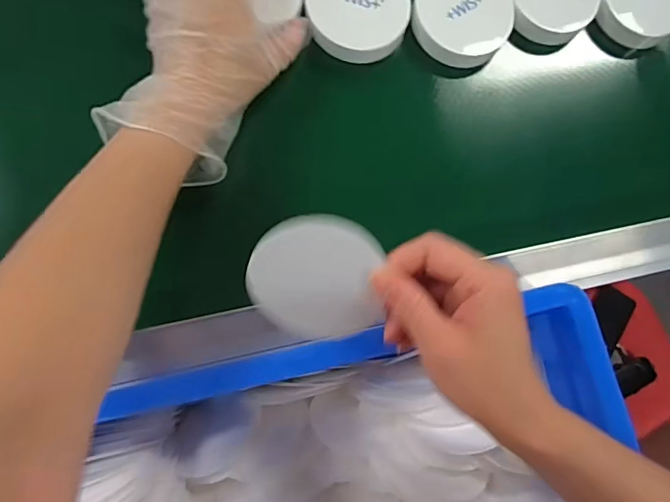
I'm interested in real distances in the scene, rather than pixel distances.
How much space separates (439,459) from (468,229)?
0.191 m

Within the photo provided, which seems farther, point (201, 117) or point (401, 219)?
point (401, 219)

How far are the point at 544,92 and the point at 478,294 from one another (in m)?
0.231

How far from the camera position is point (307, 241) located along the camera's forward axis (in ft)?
0.784

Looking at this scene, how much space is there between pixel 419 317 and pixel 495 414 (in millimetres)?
58

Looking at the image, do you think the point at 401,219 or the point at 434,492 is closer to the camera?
the point at 434,492

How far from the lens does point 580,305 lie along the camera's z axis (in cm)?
29.7

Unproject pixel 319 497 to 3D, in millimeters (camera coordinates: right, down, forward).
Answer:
(-11, 183, 339)

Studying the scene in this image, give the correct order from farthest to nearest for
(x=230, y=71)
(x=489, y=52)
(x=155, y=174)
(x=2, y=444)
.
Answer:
(x=489, y=52), (x=230, y=71), (x=155, y=174), (x=2, y=444)

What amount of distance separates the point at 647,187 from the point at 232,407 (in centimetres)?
38.8

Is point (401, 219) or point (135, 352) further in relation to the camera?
point (401, 219)

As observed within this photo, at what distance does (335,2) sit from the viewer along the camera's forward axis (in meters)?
0.359

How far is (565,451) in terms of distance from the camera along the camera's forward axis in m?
0.216

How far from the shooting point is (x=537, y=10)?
374mm

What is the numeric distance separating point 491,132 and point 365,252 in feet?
0.680

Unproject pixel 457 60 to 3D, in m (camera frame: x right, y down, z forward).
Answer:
(0.097, -0.148, 0.370)

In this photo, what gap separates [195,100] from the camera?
0.986ft

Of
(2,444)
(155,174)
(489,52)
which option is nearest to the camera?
(2,444)

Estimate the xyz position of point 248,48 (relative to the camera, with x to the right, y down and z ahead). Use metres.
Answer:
(-0.054, -0.130, 0.321)

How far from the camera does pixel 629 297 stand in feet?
2.849

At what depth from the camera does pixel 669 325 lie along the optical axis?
1.278 metres

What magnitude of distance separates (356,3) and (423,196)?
15.3 cm

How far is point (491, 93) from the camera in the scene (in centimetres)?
37.6
